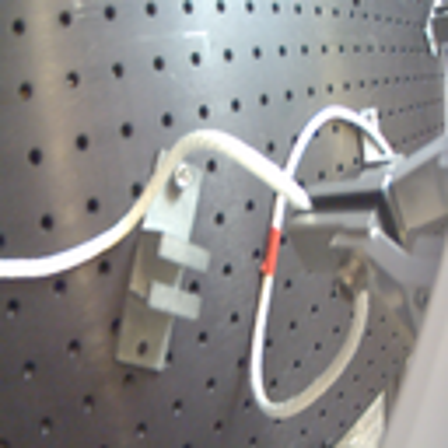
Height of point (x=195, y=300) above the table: 3 centimetres.
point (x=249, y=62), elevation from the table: 0 centimetres.
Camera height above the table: 18 centimetres.
